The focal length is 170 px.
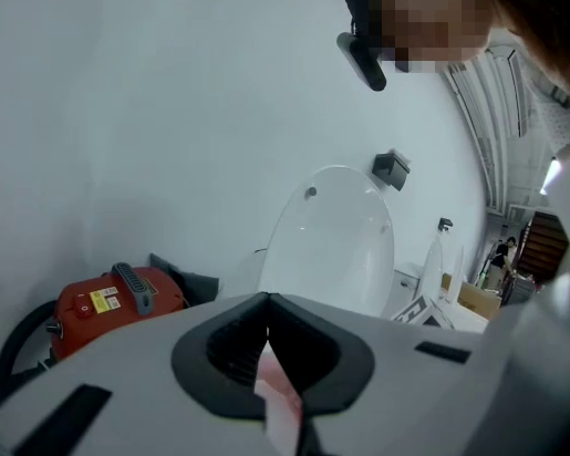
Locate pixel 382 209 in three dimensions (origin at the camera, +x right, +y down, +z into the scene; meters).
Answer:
(0.246, -0.043, 0.397)

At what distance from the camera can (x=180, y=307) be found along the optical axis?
31.1cm

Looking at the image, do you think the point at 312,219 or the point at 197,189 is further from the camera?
the point at 197,189

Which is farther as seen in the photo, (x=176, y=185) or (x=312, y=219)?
(x=176, y=185)

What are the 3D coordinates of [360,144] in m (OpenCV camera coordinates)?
(0.362, -0.384, 0.706)

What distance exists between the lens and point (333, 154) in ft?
2.188

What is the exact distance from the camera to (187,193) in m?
0.493

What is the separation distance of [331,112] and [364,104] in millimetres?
226

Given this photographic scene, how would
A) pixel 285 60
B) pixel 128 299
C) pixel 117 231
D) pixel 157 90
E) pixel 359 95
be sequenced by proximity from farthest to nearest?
pixel 359 95
pixel 285 60
pixel 117 231
pixel 157 90
pixel 128 299

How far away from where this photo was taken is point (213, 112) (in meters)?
0.452

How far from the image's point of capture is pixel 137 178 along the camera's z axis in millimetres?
411

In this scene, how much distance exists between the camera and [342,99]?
611 millimetres

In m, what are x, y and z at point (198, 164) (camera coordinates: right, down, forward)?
(-0.285, -0.211, 0.484)

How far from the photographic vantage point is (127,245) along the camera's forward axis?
440mm

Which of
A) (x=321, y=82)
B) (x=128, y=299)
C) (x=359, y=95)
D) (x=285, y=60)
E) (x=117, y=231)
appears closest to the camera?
(x=128, y=299)

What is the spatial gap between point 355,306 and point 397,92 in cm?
114.6

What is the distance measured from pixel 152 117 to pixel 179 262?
0.519 m

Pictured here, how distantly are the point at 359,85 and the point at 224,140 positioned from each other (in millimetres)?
702

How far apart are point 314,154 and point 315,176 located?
0.408 metres

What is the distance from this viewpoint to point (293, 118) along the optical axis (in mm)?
563

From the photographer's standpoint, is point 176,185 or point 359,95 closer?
point 176,185

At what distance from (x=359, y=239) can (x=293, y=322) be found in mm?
327

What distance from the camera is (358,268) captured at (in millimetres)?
374
